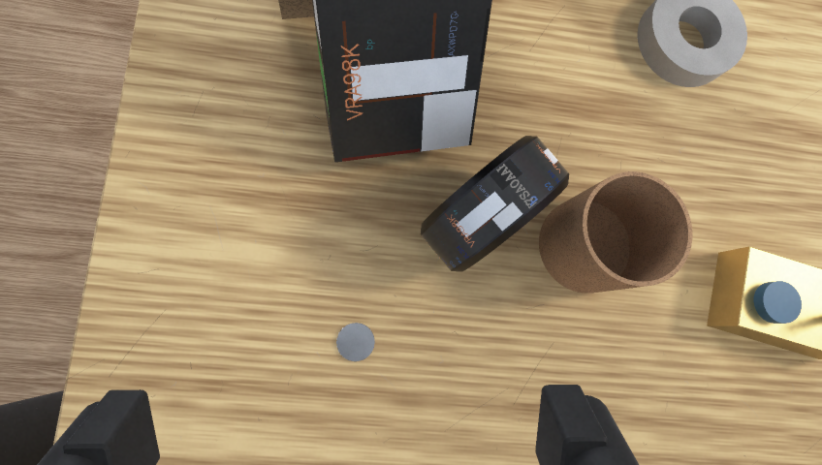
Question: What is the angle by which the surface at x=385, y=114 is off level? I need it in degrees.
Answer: 60

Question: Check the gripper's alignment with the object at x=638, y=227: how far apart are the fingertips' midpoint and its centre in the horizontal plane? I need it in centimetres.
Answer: 17.0

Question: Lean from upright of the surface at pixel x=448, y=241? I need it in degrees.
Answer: 24

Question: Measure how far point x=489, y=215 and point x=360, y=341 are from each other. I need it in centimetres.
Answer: 11.7

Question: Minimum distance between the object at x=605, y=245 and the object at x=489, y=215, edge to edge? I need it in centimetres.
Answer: 1.1

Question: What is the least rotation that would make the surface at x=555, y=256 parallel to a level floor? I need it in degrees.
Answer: 90

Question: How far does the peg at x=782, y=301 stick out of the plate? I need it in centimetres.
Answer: 0.8

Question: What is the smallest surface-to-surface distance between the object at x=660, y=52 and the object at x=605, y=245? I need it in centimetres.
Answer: 10.6

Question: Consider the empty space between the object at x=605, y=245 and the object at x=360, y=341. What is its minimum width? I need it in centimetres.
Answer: 11.8

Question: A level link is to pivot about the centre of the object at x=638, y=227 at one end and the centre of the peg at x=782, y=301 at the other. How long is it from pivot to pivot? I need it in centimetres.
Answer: 11.3

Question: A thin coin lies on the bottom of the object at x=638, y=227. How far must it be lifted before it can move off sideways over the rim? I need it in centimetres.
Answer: 6.0

